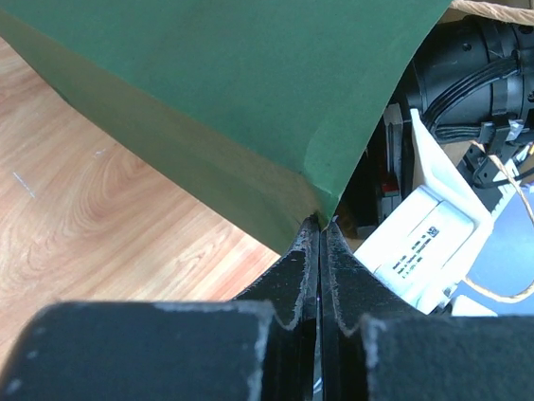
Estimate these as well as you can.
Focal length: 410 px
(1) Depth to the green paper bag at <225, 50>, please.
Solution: 15 cm.
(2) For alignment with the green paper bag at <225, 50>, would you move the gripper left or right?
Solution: Left.
